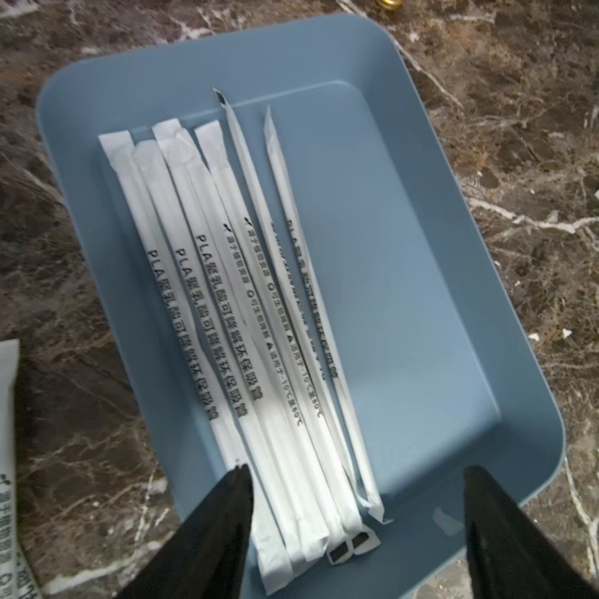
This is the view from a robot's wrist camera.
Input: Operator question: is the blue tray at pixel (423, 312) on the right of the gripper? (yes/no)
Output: Yes
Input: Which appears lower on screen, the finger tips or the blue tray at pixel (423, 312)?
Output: The finger tips
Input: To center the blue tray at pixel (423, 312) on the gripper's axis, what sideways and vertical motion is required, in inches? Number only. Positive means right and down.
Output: 1.9, 0.9
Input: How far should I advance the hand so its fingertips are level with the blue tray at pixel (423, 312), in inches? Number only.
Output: 5.0
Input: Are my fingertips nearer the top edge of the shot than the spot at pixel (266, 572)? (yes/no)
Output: Yes
